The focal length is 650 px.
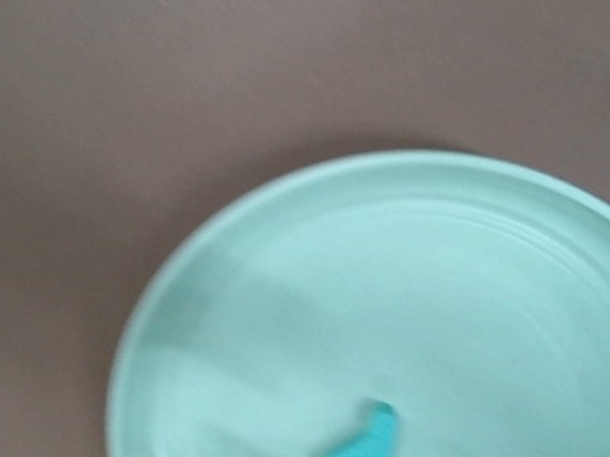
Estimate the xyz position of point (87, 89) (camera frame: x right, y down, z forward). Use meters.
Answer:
(-0.073, -0.047, 0.219)

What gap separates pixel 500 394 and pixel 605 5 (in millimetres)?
125

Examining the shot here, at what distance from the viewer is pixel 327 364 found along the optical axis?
0.221 meters

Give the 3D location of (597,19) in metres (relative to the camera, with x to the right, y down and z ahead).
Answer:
(0.086, -0.061, 0.199)

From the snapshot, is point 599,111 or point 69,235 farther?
point 69,235

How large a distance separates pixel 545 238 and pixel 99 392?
0.544 ft

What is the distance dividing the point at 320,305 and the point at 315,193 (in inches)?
1.64

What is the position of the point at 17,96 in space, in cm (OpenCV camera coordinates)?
(-9.9, -4.5, 22.2)

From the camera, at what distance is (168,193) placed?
8.72 inches

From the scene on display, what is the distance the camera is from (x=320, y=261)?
212 millimetres

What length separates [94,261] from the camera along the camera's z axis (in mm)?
229

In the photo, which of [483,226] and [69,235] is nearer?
[483,226]

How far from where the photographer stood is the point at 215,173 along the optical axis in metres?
0.219

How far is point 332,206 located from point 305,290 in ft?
0.102

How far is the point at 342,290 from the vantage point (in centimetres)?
21.5

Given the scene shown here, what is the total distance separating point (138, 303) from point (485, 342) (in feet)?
0.396

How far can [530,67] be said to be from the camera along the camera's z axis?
0.665 ft

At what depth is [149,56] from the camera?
0.215 metres

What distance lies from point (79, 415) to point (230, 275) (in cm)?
8.9

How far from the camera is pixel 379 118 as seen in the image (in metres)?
0.210
